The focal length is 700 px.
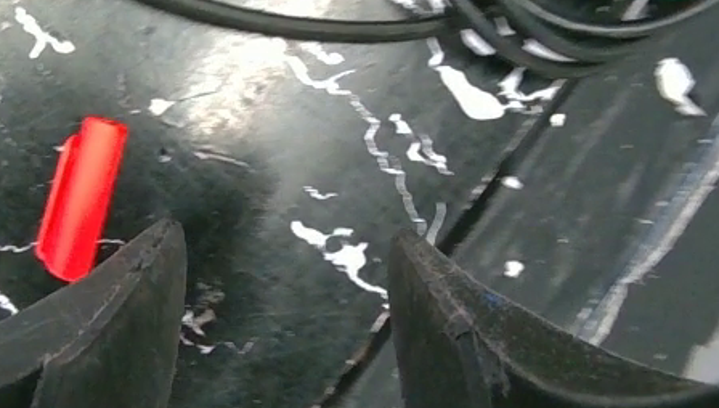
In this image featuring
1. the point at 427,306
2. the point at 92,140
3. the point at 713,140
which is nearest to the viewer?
the point at 427,306

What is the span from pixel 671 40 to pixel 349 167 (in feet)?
0.432

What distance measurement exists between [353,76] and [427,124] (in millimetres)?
29

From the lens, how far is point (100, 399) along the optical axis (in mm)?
85

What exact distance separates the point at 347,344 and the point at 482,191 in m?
0.067

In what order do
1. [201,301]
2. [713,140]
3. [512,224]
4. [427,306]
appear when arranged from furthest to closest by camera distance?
[713,140], [512,224], [201,301], [427,306]

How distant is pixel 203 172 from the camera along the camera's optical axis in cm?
19.1

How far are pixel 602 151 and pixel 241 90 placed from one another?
13.3 cm

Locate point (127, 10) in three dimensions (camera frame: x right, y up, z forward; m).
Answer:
(-0.060, 0.050, 0.173)

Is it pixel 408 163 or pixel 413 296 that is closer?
pixel 413 296

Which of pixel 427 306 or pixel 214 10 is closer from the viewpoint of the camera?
pixel 427 306

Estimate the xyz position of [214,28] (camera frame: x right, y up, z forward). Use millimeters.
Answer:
(-40, 48, 183)

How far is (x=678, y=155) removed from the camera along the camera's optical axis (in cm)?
26.6

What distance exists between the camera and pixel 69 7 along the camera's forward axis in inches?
6.57

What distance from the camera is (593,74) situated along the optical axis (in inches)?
9.60

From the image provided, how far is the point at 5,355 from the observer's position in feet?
0.237

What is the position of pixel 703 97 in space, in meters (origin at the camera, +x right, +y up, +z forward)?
(0.126, 0.040, 0.265)

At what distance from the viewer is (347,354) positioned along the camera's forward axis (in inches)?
8.77

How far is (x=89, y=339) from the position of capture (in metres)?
0.081

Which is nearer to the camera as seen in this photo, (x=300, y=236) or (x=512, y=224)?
(x=300, y=236)

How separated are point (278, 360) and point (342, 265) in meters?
0.035

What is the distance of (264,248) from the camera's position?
0.203m

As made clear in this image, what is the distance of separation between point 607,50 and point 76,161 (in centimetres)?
15.7
